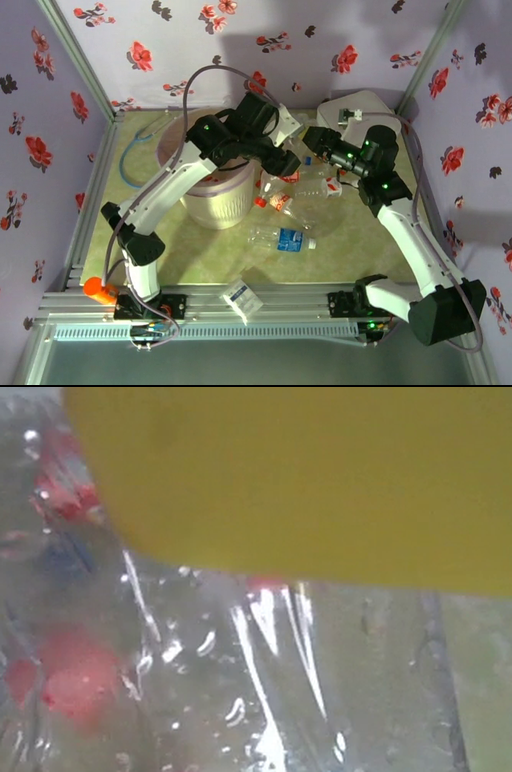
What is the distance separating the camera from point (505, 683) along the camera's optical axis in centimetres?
45.0

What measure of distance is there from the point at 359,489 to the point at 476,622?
0.465 meters

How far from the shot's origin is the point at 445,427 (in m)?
0.034

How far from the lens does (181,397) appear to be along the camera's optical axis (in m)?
0.042

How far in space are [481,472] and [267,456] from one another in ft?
0.044

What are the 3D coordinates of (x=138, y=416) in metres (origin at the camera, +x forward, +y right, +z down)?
(0.044, -0.008, -0.011)

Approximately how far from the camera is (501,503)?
33 millimetres

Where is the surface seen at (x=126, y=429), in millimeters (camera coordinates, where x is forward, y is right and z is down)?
(45, -9, -11)

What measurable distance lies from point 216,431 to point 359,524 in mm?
11

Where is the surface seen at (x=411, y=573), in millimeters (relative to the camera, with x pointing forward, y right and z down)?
(37, 10, 0)

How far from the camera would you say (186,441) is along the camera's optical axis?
4.3 cm

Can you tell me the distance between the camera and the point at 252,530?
42 millimetres

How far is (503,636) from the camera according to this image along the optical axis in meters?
0.466

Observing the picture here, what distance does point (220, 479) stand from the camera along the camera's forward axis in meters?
0.042

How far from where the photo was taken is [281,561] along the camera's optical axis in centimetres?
4.1
